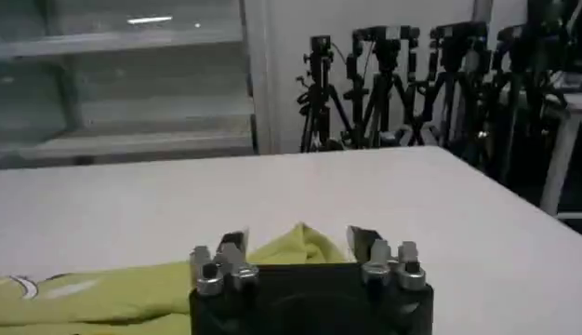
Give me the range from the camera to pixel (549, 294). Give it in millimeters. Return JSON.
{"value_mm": 268}

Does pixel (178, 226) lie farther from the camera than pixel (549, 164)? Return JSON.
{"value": false}

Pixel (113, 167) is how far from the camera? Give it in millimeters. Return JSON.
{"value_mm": 693}

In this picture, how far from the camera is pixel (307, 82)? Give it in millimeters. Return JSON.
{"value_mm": 1625}

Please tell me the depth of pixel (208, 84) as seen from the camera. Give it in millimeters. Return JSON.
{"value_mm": 1458}

